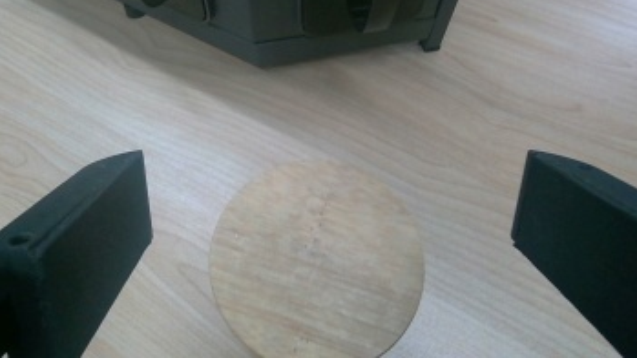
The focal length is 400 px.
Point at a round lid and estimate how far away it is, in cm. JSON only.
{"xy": [318, 258], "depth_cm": 11.7}
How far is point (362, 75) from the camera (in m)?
0.26
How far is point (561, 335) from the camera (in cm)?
17.8
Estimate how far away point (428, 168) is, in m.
0.23
